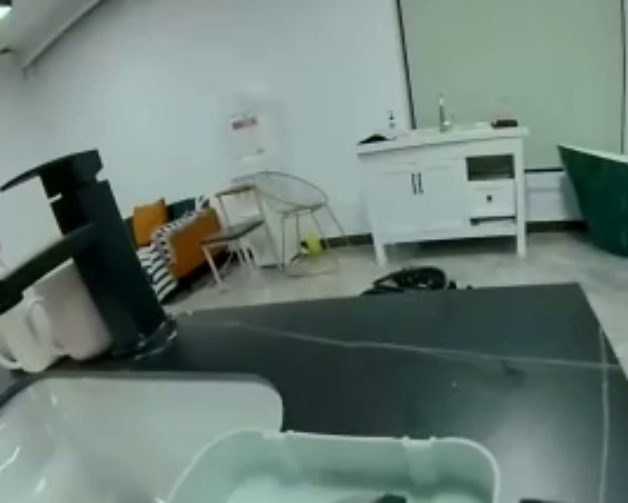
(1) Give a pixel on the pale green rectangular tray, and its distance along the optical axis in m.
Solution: <309, 492>, 0.13 metres
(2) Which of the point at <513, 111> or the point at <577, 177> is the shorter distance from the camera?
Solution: The point at <577, 177>.
